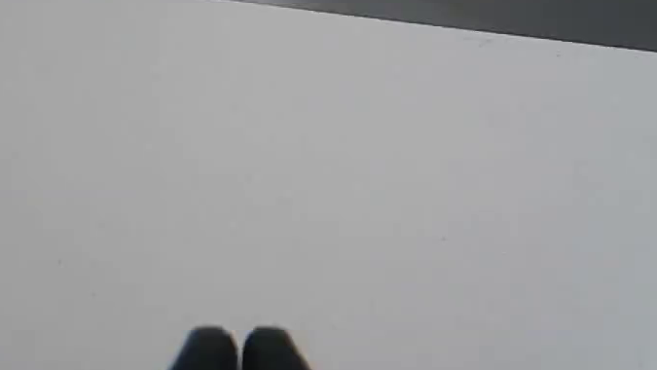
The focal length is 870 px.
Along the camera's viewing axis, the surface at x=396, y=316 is 41cm out.
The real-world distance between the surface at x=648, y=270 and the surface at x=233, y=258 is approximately 23cm.
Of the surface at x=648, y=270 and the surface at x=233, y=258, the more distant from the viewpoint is the surface at x=648, y=270.
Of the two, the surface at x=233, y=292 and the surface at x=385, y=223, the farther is the surface at x=385, y=223.
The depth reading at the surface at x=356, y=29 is 70cm.
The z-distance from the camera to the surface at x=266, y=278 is 41cm.
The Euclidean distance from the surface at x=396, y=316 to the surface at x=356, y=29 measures 34cm.
